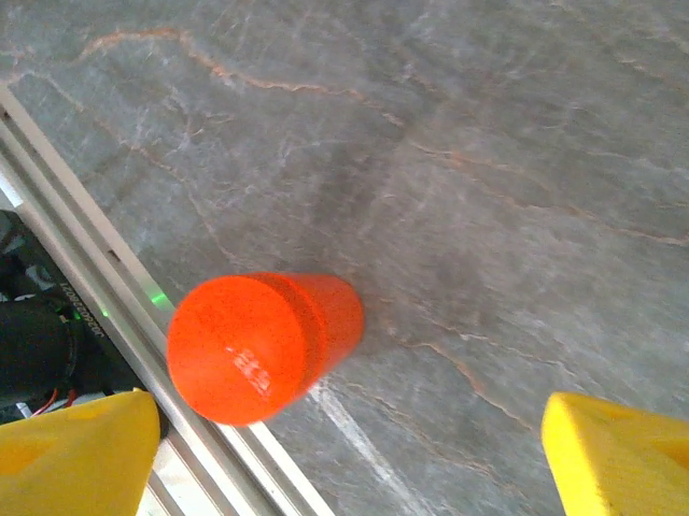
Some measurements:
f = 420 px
Compare pixel (488, 328) with pixel (148, 281): which one is closer to the camera? pixel (488, 328)
Between pixel (98, 423) and pixel (190, 401), what's closest to the camera? pixel (98, 423)
what depth is pixel (371, 284) at
Use m. 0.240
depth from camera for pixel (56, 374)
Use m. 0.251
Find the distance between pixel (481, 238) and the camera. Use m. 0.229
Find the real distance, not the image one, between pixel (148, 281) and pixel (56, 374). Use m. 0.075
